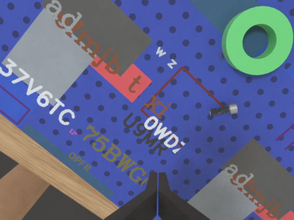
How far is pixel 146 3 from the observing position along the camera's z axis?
24.9cm

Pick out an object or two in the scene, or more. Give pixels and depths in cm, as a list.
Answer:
- bolt (224, 109): 26.1 cm

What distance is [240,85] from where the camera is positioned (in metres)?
0.262

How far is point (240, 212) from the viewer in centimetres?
30.1

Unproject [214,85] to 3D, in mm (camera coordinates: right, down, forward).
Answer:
(72, -26, 264)

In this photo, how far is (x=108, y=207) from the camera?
31.1 centimetres

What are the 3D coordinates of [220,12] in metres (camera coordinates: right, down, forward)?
(0.073, -0.096, 0.246)

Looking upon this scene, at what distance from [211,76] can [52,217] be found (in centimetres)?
136.0

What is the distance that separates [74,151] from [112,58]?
115mm

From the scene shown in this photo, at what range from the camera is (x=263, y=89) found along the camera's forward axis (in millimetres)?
262

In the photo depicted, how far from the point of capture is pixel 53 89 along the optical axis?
277 millimetres

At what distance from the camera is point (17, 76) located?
0.276 meters

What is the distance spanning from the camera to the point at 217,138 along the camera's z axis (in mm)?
279

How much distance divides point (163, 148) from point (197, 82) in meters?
0.084

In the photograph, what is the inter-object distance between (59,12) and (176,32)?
0.117 m
